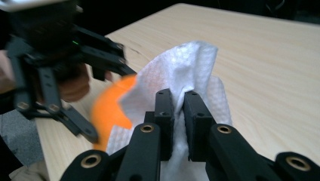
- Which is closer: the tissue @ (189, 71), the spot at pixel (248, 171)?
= spot at pixel (248, 171)
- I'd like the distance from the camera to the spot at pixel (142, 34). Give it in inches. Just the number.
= 19.9
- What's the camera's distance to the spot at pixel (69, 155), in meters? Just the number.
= 0.239
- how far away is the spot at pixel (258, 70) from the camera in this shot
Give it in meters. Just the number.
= 0.303
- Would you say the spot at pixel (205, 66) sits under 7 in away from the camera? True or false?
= True
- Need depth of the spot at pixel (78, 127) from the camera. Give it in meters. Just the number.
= 0.133
